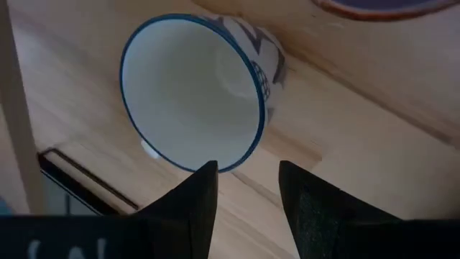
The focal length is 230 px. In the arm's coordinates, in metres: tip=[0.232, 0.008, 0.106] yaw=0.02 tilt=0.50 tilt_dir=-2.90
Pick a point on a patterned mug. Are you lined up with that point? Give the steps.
Patterned mug: at (223, 57)
Where the gripper would land: (306, 101)
Error right in the image ≈ -0.072 m
Error up in the image ≈ 0.035 m
Image right, in the arm's axes = (cos(yaw), sin(yaw)) = (cos(0.02), sin(0.02)) = (1.000, 0.020)
Image up, in the arm's axes = (-sin(yaw), cos(yaw)) = (-0.020, 1.000)
Move = error right · image right + error up · image up = -0.072 · (1.000, 0.020) + 0.035 · (-0.020, 1.000) = (-0.073, 0.034) m
Target = tip + move = (0.232, 0.008) + (-0.073, 0.034) = (0.159, 0.042) m
Distance to move = √((-0.073)² + 0.034²) = 0.081 m
Lined up (within 0.02 m)? 0.081 ≥ 0.02, so no
